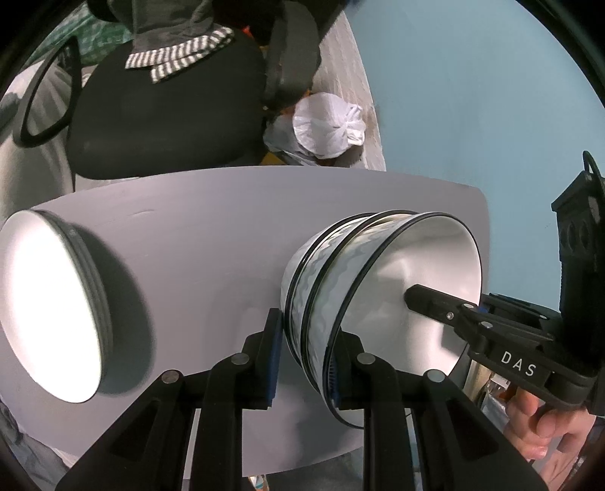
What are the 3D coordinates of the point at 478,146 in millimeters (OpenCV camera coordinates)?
(312, -192, 291)

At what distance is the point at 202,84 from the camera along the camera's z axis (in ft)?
1.152

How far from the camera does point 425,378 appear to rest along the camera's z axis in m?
0.064

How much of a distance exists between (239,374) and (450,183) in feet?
1.085

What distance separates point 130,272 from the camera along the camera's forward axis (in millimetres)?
160

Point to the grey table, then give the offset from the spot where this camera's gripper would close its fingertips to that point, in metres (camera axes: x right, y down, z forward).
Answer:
[197,227], offset (-0.086, -0.058, 0.046)

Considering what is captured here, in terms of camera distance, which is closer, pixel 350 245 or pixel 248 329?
pixel 350 245

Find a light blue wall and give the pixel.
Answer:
(473, 94)

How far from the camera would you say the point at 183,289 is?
0.580 feet

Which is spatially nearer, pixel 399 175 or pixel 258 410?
pixel 258 410

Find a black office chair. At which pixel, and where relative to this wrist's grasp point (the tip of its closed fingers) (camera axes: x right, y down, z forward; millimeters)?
(163, 113), offset (-275, -314, 206)

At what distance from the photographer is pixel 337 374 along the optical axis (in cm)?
7.5

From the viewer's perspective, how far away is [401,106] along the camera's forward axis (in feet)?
1.458

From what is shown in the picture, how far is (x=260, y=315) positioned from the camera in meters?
0.200

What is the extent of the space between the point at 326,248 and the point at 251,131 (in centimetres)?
39.8

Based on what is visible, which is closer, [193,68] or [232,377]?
[232,377]

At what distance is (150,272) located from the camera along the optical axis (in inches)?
6.56

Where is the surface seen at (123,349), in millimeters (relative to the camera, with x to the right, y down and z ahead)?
(-170, 90, 160)

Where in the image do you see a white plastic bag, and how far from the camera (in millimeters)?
[329,128], 563 millimeters

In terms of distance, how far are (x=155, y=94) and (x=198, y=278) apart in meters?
0.438

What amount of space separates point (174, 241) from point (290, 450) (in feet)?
0.940
